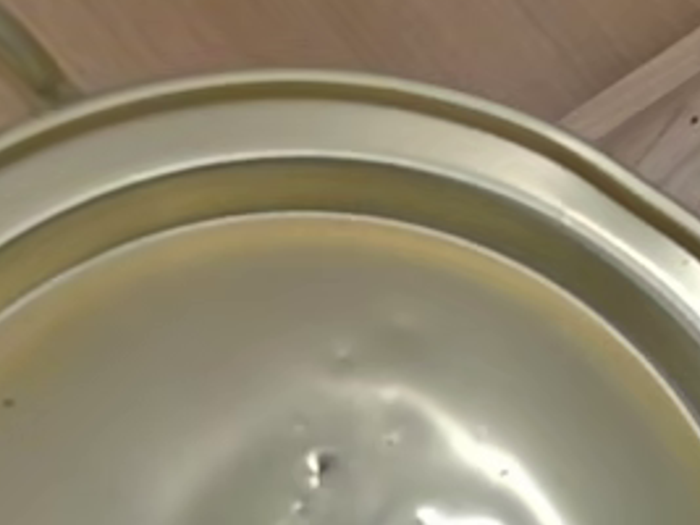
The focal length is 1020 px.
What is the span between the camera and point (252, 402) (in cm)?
13.9

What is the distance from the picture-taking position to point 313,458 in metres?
0.136

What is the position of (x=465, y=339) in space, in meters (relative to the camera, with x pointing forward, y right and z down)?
(0.146, 0.017, 0.011)

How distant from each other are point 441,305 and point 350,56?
109mm

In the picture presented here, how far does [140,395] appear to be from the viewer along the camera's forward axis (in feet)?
0.457

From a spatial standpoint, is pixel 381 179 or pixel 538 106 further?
pixel 538 106

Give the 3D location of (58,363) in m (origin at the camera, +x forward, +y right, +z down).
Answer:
(0.140, -0.039, 0.014)

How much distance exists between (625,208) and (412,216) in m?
0.032

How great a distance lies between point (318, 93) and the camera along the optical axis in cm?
15.0

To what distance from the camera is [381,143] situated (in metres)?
0.150

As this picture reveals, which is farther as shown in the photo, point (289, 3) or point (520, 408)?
point (289, 3)

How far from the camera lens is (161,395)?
140mm

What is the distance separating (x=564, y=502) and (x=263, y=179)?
6.2cm

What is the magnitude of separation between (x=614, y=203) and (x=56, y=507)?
0.090 meters

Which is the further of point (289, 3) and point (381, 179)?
point (289, 3)

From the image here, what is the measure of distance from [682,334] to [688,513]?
0.026 meters

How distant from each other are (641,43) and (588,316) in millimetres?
125

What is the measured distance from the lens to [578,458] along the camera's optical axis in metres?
0.141

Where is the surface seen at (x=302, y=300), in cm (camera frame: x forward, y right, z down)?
(14.6, -0.7, 0.6)

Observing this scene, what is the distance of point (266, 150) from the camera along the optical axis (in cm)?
14.6

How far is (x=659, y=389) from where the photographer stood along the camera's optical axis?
0.148 meters
